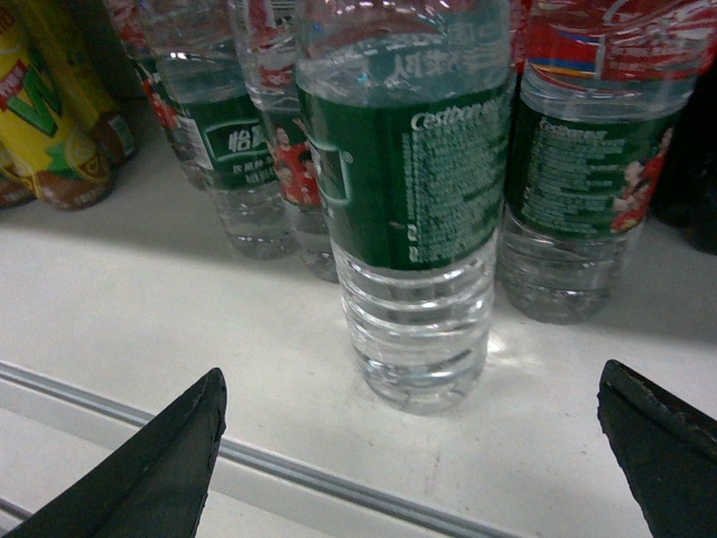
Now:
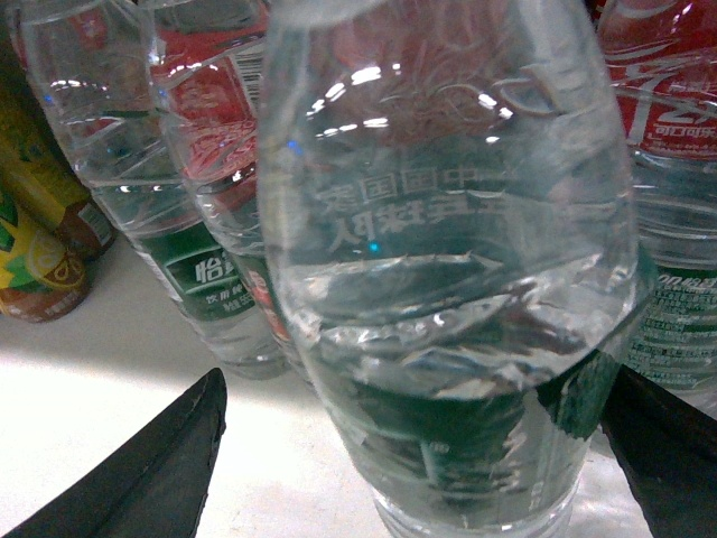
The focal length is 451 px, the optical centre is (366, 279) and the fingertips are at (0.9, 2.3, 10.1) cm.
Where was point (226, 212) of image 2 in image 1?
[270, 73]
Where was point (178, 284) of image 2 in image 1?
[212, 150]
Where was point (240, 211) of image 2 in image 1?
[282, 76]
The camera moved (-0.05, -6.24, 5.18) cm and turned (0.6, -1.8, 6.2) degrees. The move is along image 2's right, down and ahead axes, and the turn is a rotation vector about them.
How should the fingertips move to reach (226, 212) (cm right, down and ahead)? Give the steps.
Same point in image 1: (270, 73)
Lens distortion: small
With the camera's turn undone = (270, 73) rotated by (-0.6, 1.8, -6.2) degrees = (264, 91)
Parallax in y = 91 − 212 = -121 px
Pixels from centre = 91 − 279 = -188 px
Depth = (focal length × move down − pixels from centre × move ahead) ÷ parallax = (451 × (-6.24) − (-188) × 5.18) ÷ (-121) = (-2814.24 − (-973.84)) ÷ (-121) = -1840.4 ÷ (-121) = 15.2 cm
Right of the camera = (x − centre x) × depth ÷ focal length = (226 − 366) × 15.2 ÷ 451 = -4.7 cm
Down from the camera = (y − centre y) × depth ÷ focal length = (212 − 279) × 15.2 ÷ 451 = -2.3 cm
From the fingertips = (right, down, depth) − fingertips = (-4.7, -2.3, 15.2) − (0.9, 2.3, 10.1) = (-5.6, -4.6, 5.1) cm
Would closing now pinch that exact spot? no
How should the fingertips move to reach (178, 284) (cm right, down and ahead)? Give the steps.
Same point in image 1: (212, 150)
Lens distortion: small
With the camera's turn undone = (212, 150) rotated by (-0.6, 1.8, -6.2) degrees = (215, 173)
Parallax in y = 173 − 284 = -111 px
Pixels from centre = 173 − 279 = -106 px
Depth = (focal length × move down − pixels from centre × move ahead) ÷ parallax = (451 × (-6.24) − (-106) × 5.18) ÷ (-111) = (-2814.24 − (-549.08)) ÷ (-111) = -2265.16 ÷ (-111) = 20.4 cm
Right of the camera = (x − centre x) × depth ÷ focal length = (178 − 366) × 20.4 ÷ 451 = -8.5 cm
Down from the camera = (y − centre y) × depth ÷ focal length = (284 − 279) × 20.4 ÷ 451 = 0.2 cm
From the fingertips = (right, down, depth) − fingertips = (-8.5, 0.2, 20.4) − (0.9, 2.3, 10.1) = (-9.4, -2.1, 10.3) cm
Would closing now pinch that exact spot? no
